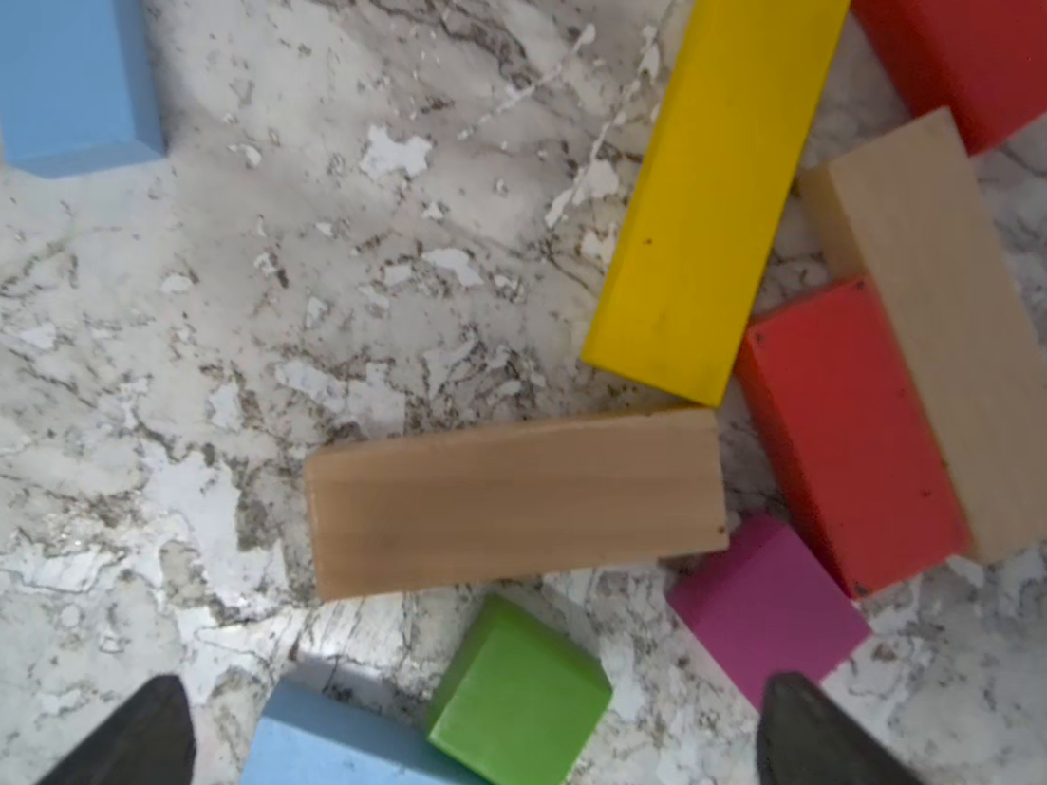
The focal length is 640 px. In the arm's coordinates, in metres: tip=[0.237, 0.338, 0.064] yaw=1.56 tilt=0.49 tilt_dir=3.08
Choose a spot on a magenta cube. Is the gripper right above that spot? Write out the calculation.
Magenta cube: pixel (765, 607)
Where the gripper would land: (454, 587)
Error right in the image ≈ 0.067 m
Error up in the image ≈ 0.001 m
Image right, in the arm's axes = (cos(yaw), sin(yaw)) = (cos(1.56), sin(1.56)) = (0.011, 1.000)
Image up, in the arm's axes = (-sin(yaw), cos(yaw)) = (-1.000, 0.011)
Move = error right · image right + error up · image up = 0.067 · (0.011, 1.000) + 0.001 · (-1.000, 0.011) = (0.000, 0.067) m
New position = tip + move = (0.237, 0.338) + (0.000, 0.067) = (0.237, 0.405) m
Distance to move = √(0.000² + 0.067²) = 0.067 m
Lined up (within 0.02 m)? 0.067 ≥ 0.02, so no
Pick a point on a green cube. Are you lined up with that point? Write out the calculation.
Green cube: pixel (518, 700)
Where the gripper would land: (454, 587)
Error right in the image ≈ 0.014 m
Error up in the image ≈ -0.018 m
Image right, in the arm's axes = (cos(yaw), sin(yaw)) = (cos(1.56), sin(1.56)) = (0.011, 1.000)
Image up, in the arm's axes = (-sin(yaw), cos(yaw)) = (-1.000, 0.011)
Move = error right · image right + error up · image up = 0.014 · (0.011, 1.000) + (-0.018) · (-1.000, 0.011) = (0.018, 0.014) m
New position = tip + move = (0.237, 0.338) + (0.018, 0.014) = (0.255, 0.352) m
Distance to move = √(0.018² + 0.014²) = 0.023 m
Lined up (within 0.02 m)? 0.023 ≥ 0.02, so no
